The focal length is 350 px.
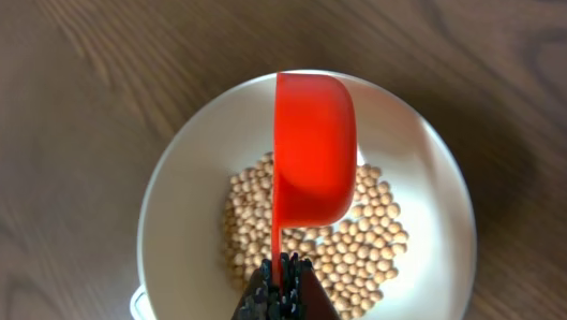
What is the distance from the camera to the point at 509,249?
226 mm

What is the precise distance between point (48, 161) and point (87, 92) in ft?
0.282

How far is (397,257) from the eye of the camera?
20.5 cm

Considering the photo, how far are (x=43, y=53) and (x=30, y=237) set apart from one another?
22.6 centimetres

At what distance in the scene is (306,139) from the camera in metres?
0.110

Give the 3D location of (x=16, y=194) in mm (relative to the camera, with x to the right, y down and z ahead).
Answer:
(-296, 39, 373)

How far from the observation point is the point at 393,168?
20.0 cm

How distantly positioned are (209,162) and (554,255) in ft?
0.737

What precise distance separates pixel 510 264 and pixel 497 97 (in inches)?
4.55

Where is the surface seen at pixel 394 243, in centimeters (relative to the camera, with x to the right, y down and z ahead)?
(6.6, 4.9, 20.7)

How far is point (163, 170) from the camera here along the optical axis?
0.657ft

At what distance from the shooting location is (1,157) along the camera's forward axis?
396 mm

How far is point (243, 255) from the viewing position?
0.229m

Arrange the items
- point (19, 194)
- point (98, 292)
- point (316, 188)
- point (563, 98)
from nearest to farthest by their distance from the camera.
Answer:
1. point (316, 188)
2. point (563, 98)
3. point (98, 292)
4. point (19, 194)

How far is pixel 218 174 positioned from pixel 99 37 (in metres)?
0.280

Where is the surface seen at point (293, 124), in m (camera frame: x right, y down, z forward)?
(0.003, -0.011, 0.111)

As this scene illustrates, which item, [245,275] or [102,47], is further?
[102,47]

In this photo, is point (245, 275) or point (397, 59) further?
point (397, 59)

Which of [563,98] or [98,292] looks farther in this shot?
[98,292]

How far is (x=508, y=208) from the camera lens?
0.233 metres

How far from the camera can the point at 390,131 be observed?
18.4cm

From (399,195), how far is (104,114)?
0.309 meters

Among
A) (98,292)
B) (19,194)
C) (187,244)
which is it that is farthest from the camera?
(19,194)
